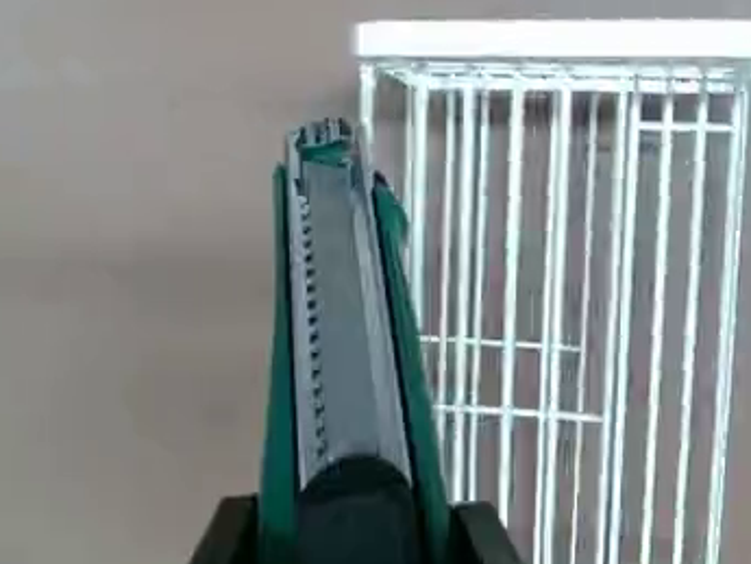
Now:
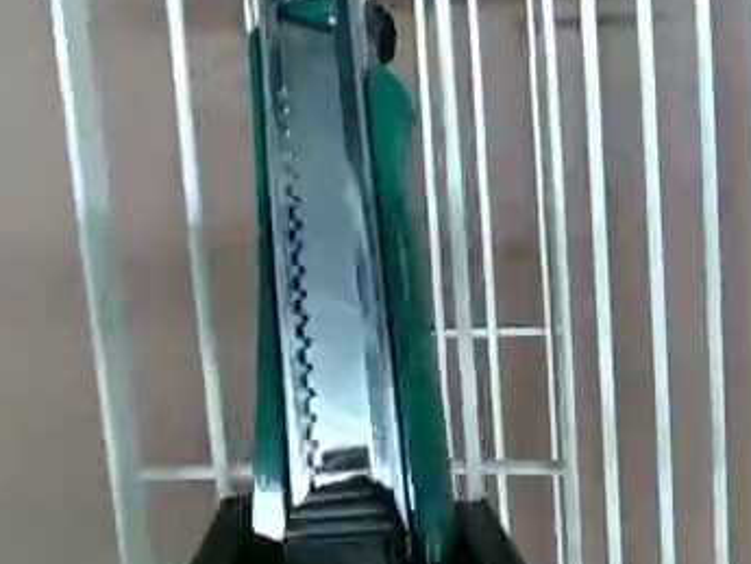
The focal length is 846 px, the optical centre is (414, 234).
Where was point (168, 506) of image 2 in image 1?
hidden
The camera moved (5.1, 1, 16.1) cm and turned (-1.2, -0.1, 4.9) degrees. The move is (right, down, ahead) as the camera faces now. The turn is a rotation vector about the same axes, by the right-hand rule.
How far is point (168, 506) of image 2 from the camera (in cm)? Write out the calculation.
Same point in image 1: hidden, so can't triangulate
Estimated depth: about 35.4 cm
